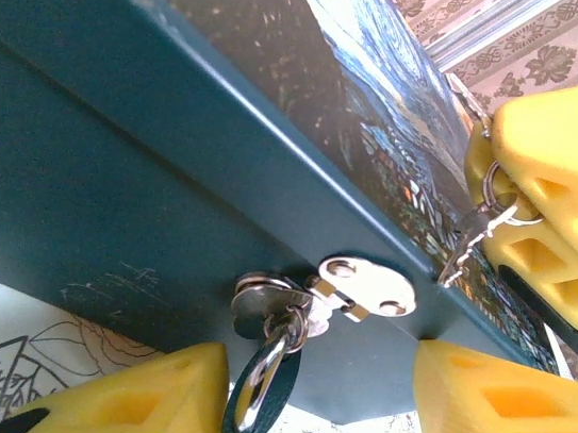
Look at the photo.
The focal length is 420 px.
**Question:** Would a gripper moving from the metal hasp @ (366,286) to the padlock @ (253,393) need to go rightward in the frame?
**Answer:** No.

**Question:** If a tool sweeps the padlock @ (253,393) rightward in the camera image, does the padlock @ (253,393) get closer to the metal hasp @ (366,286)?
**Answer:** Yes.

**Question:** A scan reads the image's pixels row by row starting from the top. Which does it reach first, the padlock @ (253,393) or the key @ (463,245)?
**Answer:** The key.

